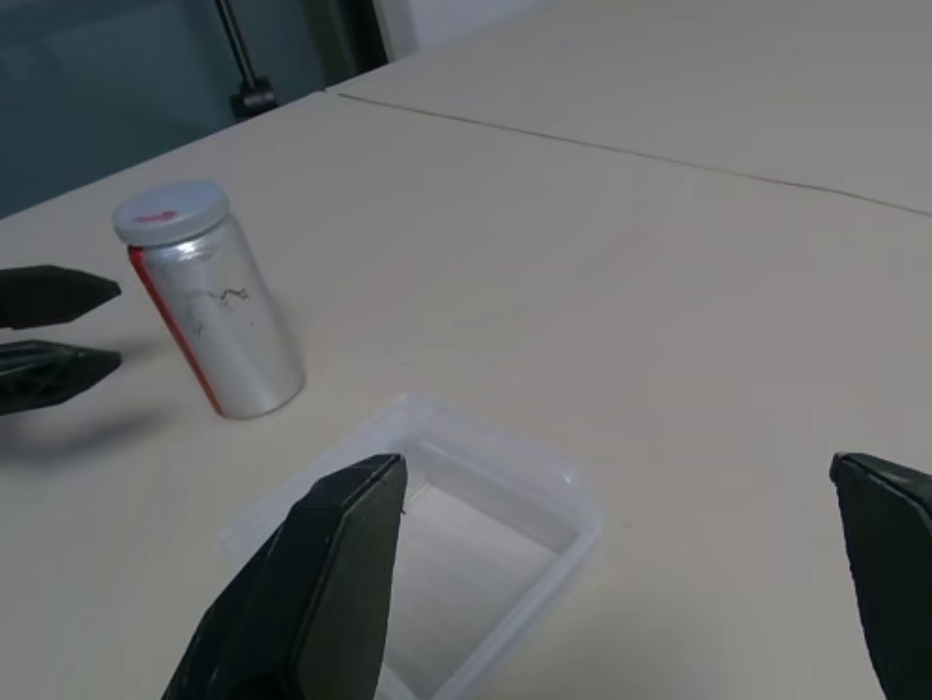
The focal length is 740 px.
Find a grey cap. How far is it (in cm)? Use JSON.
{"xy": [171, 212], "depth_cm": 33.9}
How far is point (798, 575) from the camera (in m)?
0.283
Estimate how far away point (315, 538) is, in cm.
9.6
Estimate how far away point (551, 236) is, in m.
0.512
